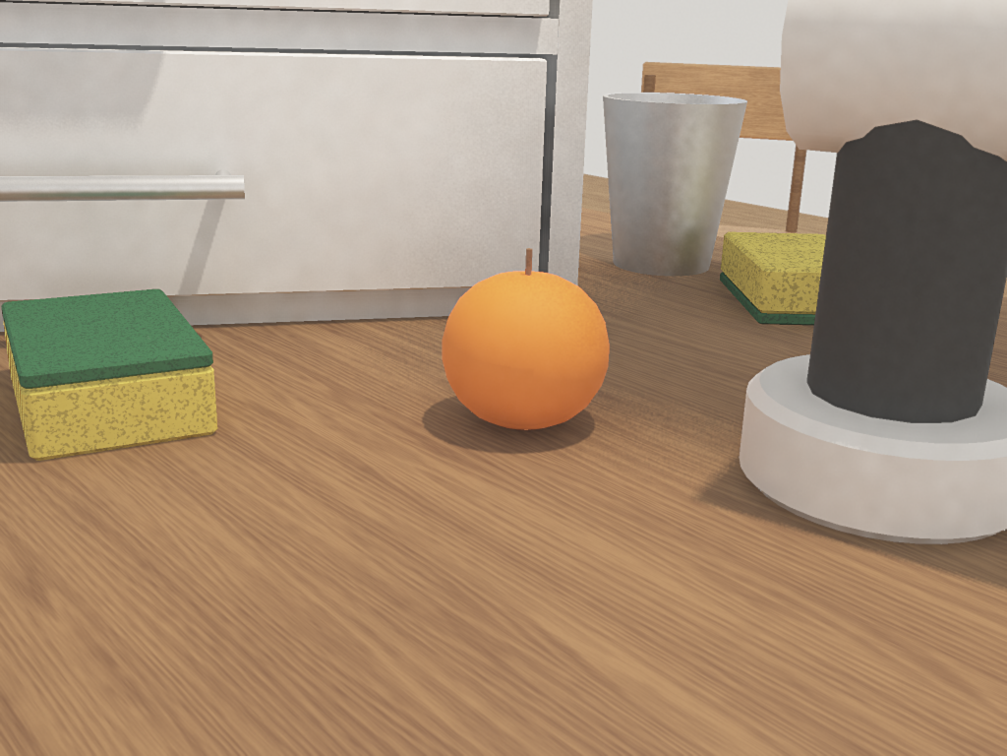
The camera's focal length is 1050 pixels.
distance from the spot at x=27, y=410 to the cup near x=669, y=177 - 16.2 in
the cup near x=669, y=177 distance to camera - 25.5 in
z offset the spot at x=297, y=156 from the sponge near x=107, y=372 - 5.4 in
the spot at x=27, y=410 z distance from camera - 14.5 in
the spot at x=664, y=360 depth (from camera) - 20.0 in
